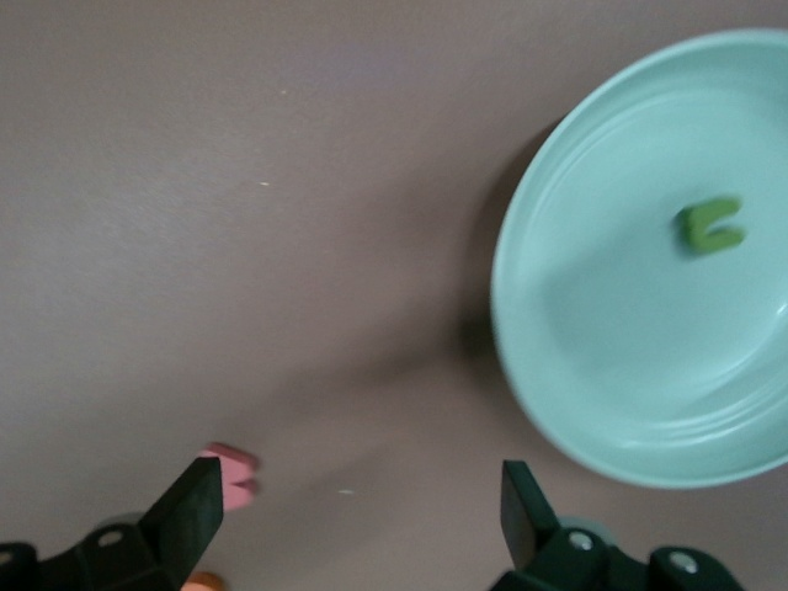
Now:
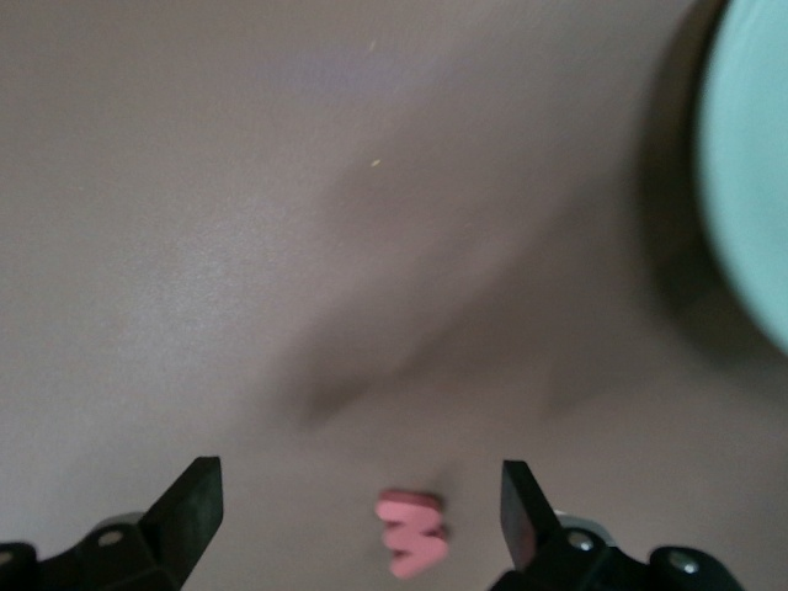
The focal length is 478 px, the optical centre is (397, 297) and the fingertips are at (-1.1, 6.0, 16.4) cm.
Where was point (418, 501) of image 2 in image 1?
[233, 456]
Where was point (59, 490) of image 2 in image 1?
out of view
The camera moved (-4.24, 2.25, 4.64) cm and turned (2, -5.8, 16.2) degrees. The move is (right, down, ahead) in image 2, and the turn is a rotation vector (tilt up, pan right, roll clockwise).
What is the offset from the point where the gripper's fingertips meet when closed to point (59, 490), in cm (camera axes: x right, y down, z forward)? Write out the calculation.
In image 1: out of view, so can't triangulate
Depth by eye ~ 19.9 cm
Right of the camera ~ -14.2 cm
Down from the camera ~ 8.2 cm
Offset = (right, down, depth) - fingertips = (-14.2, 8.2, 19.9) - (-1.1, 6.0, 16.4) = (-13.1, 2.2, 3.5) cm
Between the fingers? no
